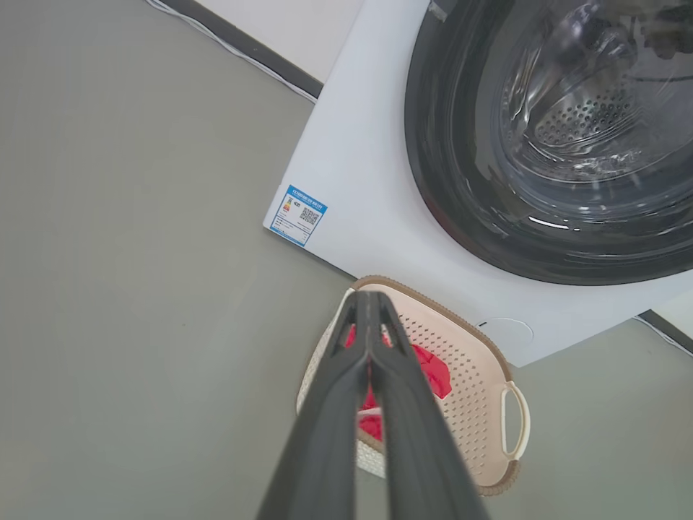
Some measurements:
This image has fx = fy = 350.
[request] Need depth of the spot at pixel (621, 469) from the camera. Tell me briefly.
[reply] About 0.757 metres.
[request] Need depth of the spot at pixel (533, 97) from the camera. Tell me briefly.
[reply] That's 0.452 metres.
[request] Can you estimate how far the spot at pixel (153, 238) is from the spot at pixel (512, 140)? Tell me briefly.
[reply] About 0.577 metres.
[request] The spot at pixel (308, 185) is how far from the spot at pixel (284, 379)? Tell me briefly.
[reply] Roughly 0.315 metres.
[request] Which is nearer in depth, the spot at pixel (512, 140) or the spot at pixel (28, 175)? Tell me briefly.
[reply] The spot at pixel (512, 140) sits closer.
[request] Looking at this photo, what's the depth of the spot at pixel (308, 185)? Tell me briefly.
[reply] It's about 0.606 metres away.
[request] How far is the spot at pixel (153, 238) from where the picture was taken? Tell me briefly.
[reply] About 0.612 metres from the camera.
